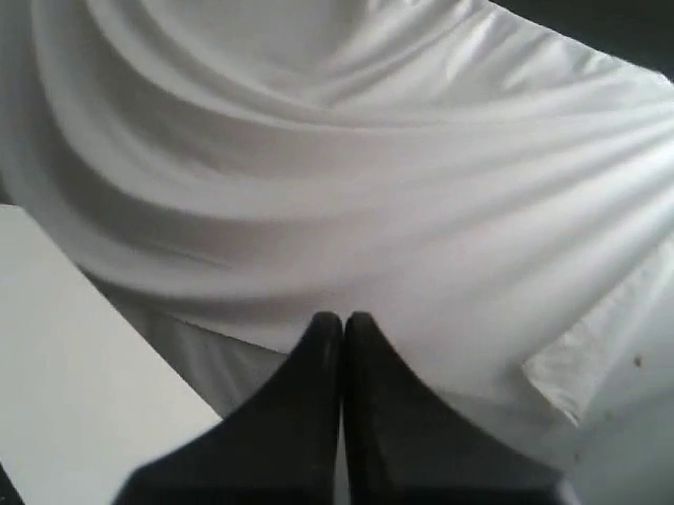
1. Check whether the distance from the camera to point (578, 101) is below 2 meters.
Yep.
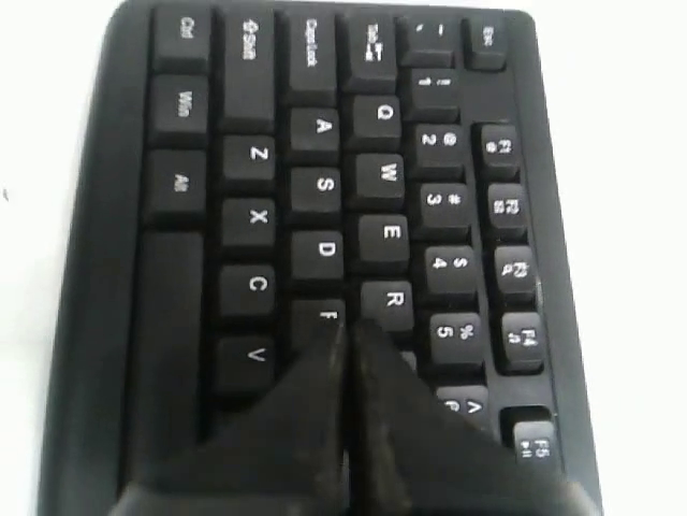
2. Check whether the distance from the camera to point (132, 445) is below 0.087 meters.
Nope.
